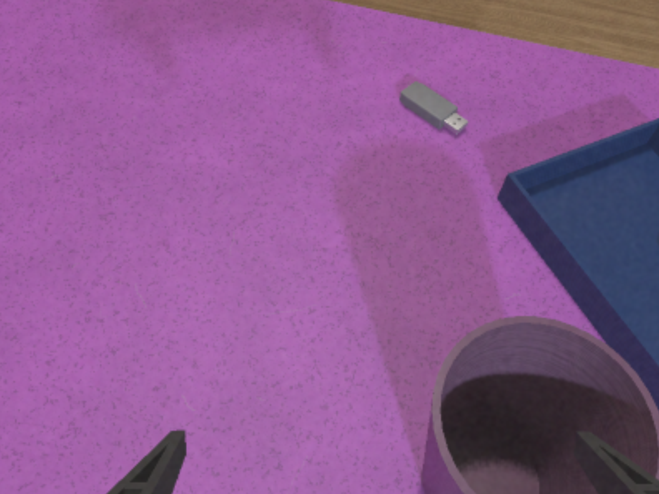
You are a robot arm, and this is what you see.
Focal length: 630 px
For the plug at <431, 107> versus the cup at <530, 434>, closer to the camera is the cup.
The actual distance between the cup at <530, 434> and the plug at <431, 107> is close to 0.224m.
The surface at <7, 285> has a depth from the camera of 0.351m.
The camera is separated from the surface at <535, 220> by 0.370m.
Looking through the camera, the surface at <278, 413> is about 0.320m away.
